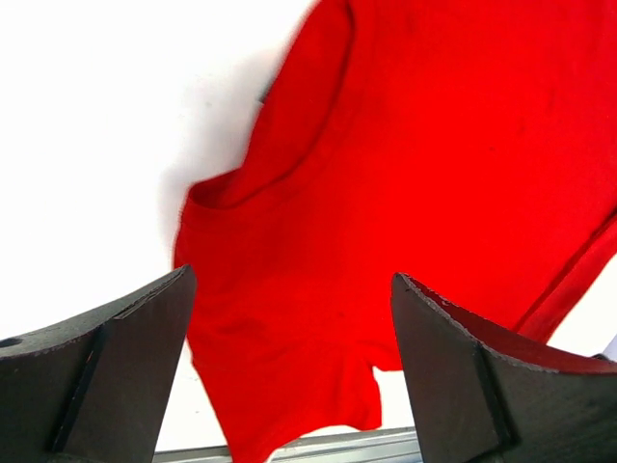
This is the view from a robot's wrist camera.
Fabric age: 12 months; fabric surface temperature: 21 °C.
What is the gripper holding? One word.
Nothing
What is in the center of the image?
Red fabric
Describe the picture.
A piece of bright red fabric lies loosely folded on a white surface, with two dark gripper fingers at the bottom of the view.
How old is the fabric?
12 months
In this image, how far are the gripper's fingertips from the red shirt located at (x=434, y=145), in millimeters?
~201 mm
